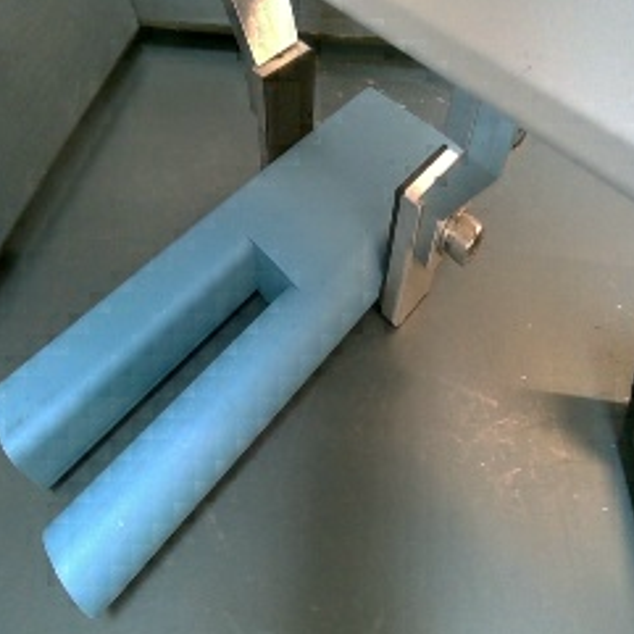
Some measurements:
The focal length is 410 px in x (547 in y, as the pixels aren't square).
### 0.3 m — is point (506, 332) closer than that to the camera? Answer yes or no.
yes

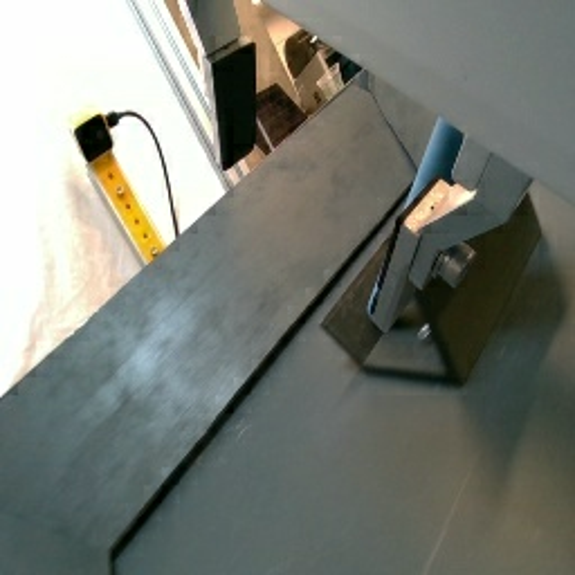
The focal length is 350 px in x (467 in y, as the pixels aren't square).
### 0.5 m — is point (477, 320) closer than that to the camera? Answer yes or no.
yes

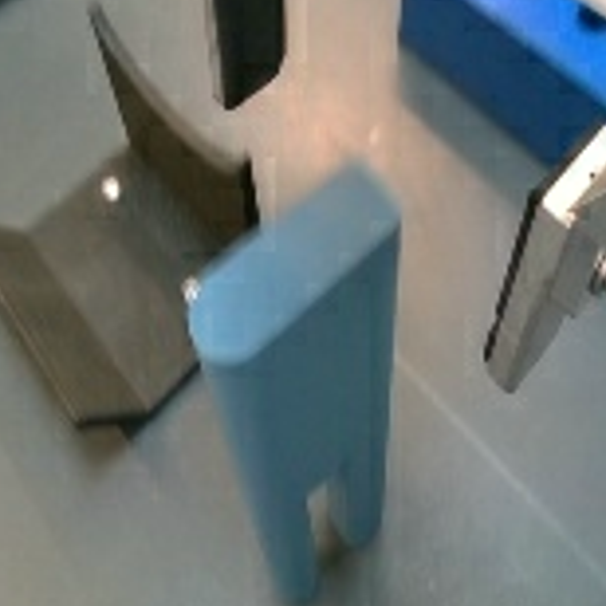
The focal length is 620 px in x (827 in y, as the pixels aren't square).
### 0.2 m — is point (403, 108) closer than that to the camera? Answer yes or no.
no

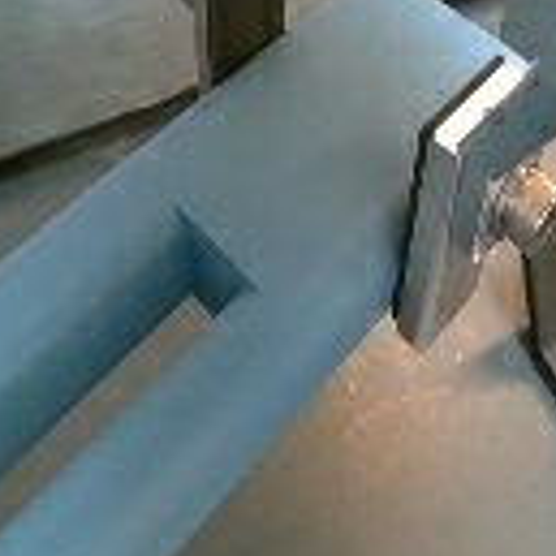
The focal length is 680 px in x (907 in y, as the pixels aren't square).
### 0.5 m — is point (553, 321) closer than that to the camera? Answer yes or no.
yes

